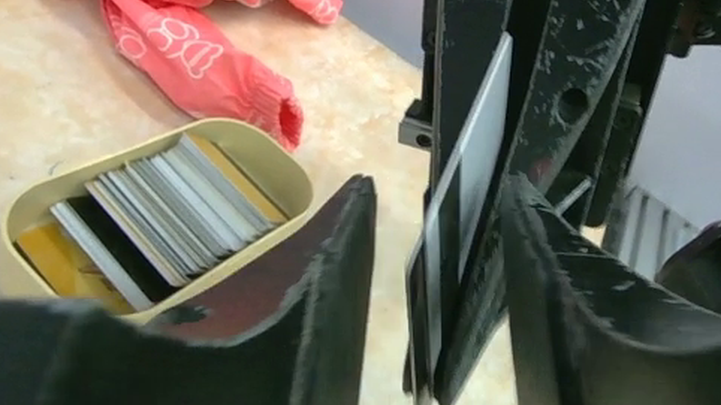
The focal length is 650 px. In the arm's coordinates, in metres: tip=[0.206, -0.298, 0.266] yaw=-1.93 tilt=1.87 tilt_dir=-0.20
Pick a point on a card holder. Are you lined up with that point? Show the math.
Card holder: at (274, 171)
Where the gripper would land, going straight down: (429, 203)
Gap right in the image: about -0.026 m
Gap up in the image: about 0.257 m
Image right, in the arm's axes = (cos(yaw), sin(yaw)) = (cos(-1.93), sin(-1.93)) = (-0.352, -0.936)
Image up, in the arm's axes = (-sin(yaw), cos(yaw)) = (0.936, -0.352)
Move = gap right * image right + gap up * image up = -0.026 * (-0.352, -0.936) + 0.257 * (0.936, -0.352) = (0.250, -0.066) m
Goal = tip + move = (0.206, -0.298) + (0.250, -0.066) = (0.456, -0.364) m
Distance to move = sqrt(0.250^2 + (-0.066)^2) = 0.259 m
Lined up (within 0.02 m)? 0.259 >= 0.02, so no
